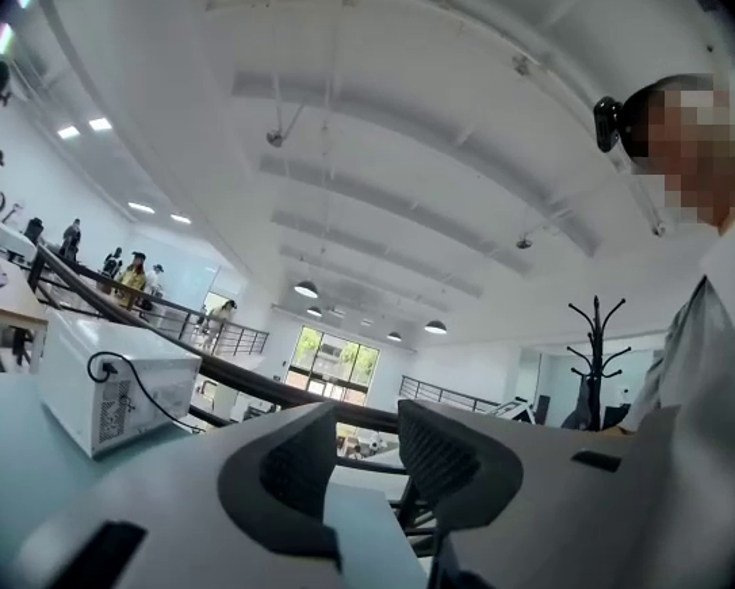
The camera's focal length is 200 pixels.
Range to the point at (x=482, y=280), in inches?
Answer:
165.2 inches
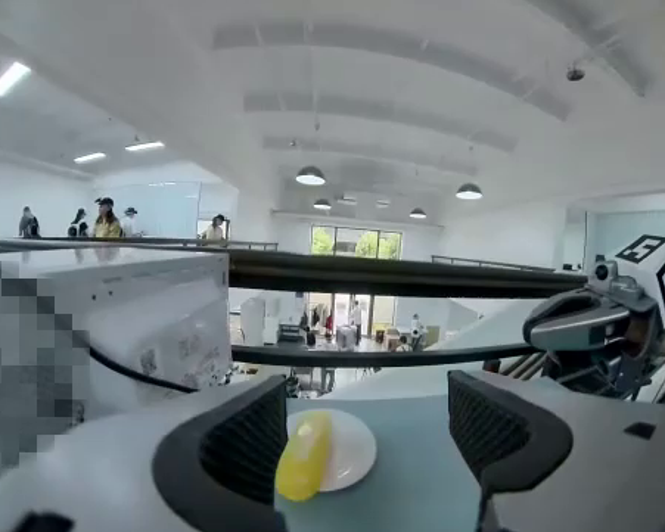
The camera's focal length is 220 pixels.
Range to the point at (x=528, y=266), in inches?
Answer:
129.9 inches
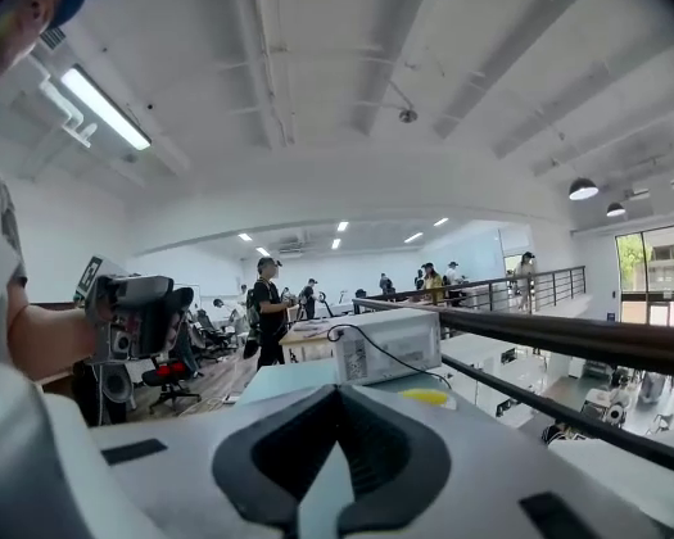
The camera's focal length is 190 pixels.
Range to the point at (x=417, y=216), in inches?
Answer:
106.2 inches
